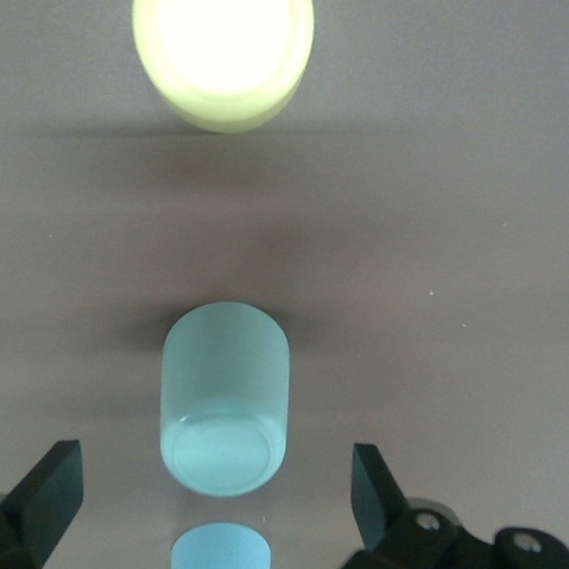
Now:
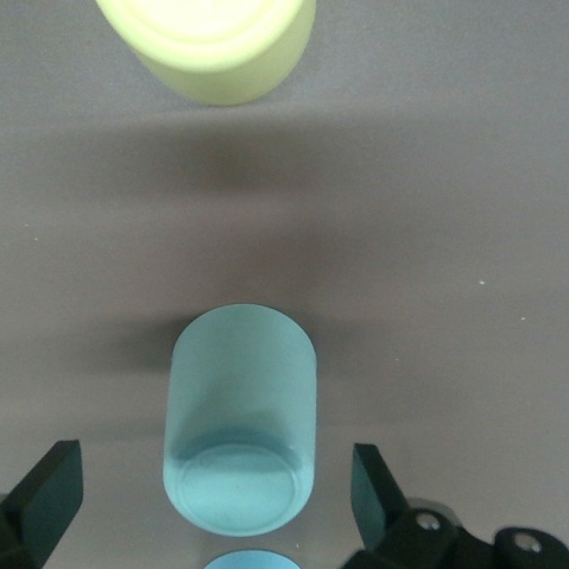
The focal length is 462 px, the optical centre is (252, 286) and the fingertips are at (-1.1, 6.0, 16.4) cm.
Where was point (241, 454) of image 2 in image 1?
[226, 427]
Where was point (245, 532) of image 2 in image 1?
[225, 492]
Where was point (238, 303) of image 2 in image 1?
[225, 301]
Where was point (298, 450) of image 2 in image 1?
[275, 424]
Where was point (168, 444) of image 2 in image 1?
[162, 418]
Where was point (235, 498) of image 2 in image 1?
[220, 462]
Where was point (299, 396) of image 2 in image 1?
[276, 381]
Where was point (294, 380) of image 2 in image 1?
[272, 368]
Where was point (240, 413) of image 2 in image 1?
[226, 394]
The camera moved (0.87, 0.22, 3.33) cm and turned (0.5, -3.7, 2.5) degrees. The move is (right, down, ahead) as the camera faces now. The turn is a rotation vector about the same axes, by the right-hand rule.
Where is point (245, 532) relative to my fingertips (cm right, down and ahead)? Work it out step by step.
Same point in image 1: (225, 492)
Lens distortion: small
Without the rotation = (225, 492) rotated by (-0.5, 3.7, -2.5) degrees = (264, 497)
Shift in y = 497 − 532 = -35 px
Pixels from centre = 497 − 286 = 211 px
Depth = (focal length × move down − pixels from centre × move ahead) ÷ shift = (462 × 0.22 − 211 × 3.33) ÷ (-35) = (101.64 − 702.63) ÷ (-35) = -600.99 ÷ (-35) = 17.2 cm
Right of the camera = (x − centre x) × depth ÷ focal length = (245 − 252) × 17.2 ÷ 462 = -0.3 cm
Down from the camera = (y − centre y) × depth ÷ focal length = (532 − 286) × 17.2 ÷ 462 = 9.2 cm
Offset = (right, down, depth) − fingertips = (-0.3, 9.2, 17.2) − (-1.1, 6.0, 16.4) = (0.8, 3.2, 0.8) cm
Would closing now pinch that exact spot? no
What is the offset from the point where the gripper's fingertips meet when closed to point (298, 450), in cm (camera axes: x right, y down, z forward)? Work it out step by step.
Same point in image 1: (275, 424)
Lens distortion: small
Without the rotation = (275, 424) rotated by (-0.5, 3.7, -2.5) degrees = (311, 427)
Shift in y = 427 − 450 = -23 px
Pixels from centre = 427 − 286 = 141 px
Depth = (focal length × move down − pixels from centre × move ahead) ÷ shift = (462 × 0.22 − 141 × 3.33) ÷ (-23) = (101.64 − 469.53) ÷ (-23) = -367.89 ÷ (-23) = 16.0 cm
Right of the camera = (x − centre x) × depth ÷ focal length = (298 − 252) × 16.0 ÷ 462 = 1.6 cm
Down from the camera = (y − centre y) × depth ÷ focal length = (450 − 286) × 16.0 ÷ 462 = 5.7 cm
Offset = (right, down, depth) − fingertips = (1.6, 5.7, 16.0) − (-1.1, 6.0, 16.4) = (2.7, -0.3, -0.4) cm
Would closing now pinch that exact spot? maybe
